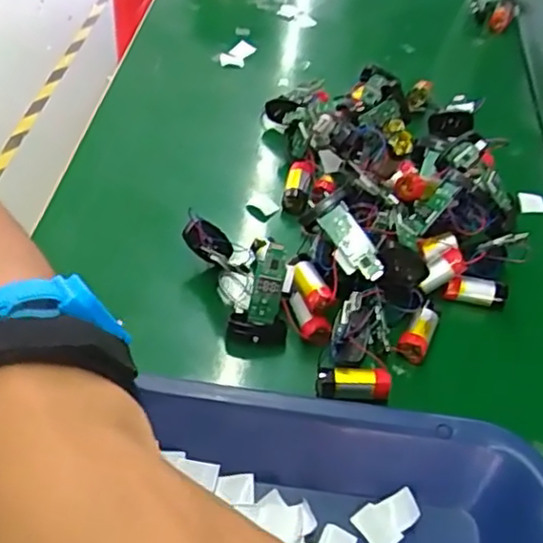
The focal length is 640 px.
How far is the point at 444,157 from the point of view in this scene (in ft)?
1.305

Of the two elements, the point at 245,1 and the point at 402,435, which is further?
the point at 245,1

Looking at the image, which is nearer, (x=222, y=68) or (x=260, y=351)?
(x=260, y=351)

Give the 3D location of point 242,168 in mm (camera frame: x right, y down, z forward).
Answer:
(-20, -72, 450)

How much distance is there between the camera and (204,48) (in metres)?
0.548

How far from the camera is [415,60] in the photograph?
1.924 ft

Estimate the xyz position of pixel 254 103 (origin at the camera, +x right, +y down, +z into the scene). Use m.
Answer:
(-0.013, -0.130, 0.499)

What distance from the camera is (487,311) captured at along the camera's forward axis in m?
0.386

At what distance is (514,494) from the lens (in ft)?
0.912

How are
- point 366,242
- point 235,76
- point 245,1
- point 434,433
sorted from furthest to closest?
point 245,1
point 235,76
point 366,242
point 434,433

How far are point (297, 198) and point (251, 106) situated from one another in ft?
0.400

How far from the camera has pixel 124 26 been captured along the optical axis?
1.560 metres

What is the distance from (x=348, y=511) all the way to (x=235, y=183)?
0.237 metres

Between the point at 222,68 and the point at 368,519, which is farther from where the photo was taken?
the point at 222,68

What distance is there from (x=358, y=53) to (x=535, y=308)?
0.995 feet

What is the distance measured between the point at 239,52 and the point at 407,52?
156 mm

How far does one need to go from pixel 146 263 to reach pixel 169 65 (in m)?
0.205

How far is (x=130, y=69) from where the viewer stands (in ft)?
1.687

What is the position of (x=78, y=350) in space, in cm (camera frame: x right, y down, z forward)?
(-6.2, 2.5, 20.6)

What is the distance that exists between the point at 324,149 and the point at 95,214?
0.157m

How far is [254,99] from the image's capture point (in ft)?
1.651

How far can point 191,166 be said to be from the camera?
454 millimetres

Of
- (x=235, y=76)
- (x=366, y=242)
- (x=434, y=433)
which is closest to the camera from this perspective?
(x=434, y=433)
